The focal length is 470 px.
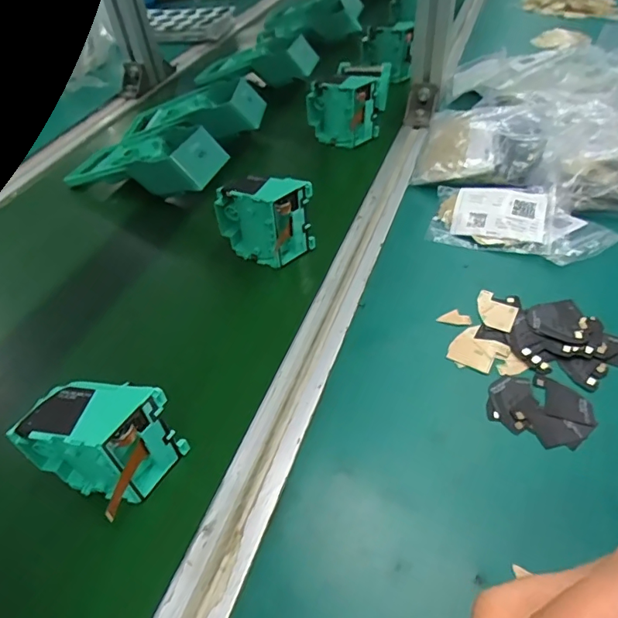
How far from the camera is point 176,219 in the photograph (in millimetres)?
547

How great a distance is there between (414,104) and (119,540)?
22.43 inches

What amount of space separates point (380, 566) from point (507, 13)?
3.218 feet

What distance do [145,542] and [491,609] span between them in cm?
21.4

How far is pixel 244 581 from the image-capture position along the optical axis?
26.0 centimetres

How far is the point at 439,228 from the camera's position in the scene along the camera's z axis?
17.68 inches

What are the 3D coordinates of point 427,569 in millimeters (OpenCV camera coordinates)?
(64, 141, 257)

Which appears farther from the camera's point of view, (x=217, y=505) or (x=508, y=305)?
(x=508, y=305)

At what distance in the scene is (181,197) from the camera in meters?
0.52

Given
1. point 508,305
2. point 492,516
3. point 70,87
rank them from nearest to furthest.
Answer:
point 492,516
point 508,305
point 70,87

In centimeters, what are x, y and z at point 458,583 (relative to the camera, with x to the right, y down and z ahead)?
(7.9, 14.5, 25.2)

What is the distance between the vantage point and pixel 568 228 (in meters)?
0.43

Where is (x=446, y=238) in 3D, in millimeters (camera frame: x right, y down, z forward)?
(127, -65, 440)

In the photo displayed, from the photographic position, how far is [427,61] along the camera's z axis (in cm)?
57.6

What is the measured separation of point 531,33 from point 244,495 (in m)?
0.95

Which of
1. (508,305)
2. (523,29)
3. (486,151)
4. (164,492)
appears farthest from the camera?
(523,29)

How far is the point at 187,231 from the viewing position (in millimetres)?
550

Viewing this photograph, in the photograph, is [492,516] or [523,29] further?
[523,29]

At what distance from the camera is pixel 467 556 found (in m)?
0.26

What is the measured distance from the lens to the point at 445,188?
47.7 cm

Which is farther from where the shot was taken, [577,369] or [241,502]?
[577,369]

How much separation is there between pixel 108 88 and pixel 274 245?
572mm

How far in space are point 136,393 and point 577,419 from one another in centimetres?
27.7
